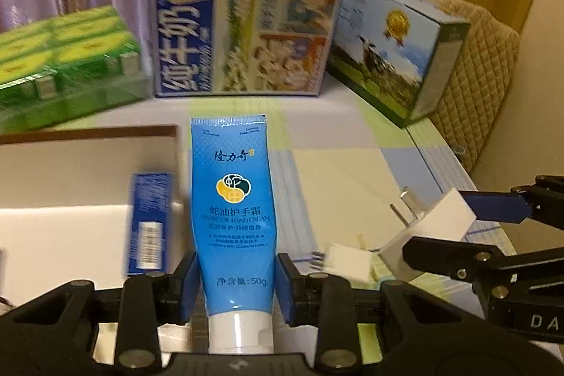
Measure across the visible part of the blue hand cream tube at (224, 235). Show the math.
Actual size ≈ 3.8 cm
Opposite edges: (194, 237), (275, 234)
Size in pixels = √((275 - 194)² + (237 - 234)²) = 81 px
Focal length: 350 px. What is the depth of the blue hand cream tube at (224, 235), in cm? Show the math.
Depth = focal length · actual size / size in pixels = 350 · 3.8 / 81 = 16.4 cm
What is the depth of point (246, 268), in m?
0.149
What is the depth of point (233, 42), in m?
0.493
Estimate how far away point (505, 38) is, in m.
0.620
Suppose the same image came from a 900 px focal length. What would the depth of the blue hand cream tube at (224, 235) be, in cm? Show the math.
Depth = focal length · actual size / size in pixels = 900 · 3.8 / 81 = 42.2 cm
